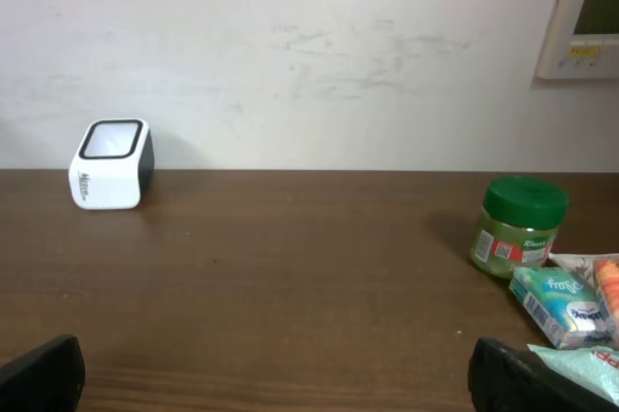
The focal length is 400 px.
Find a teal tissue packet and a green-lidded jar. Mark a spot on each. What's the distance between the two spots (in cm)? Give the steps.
Teal tissue packet: pixel (553, 293), depth ≈ 31.2 cm
Green-lidded jar: pixel (524, 202), depth ≈ 34.8 cm
Difference across the image ≈ 7.4 cm
Depth difference = 34.8 - 31.2 = 3.6 cm
Straight-line distance = √(difference across the image² + depth difference²) = √(7.4² + 3.6²) = 8.2 cm
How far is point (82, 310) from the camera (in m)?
0.358
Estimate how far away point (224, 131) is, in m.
0.606
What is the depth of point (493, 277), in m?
0.388
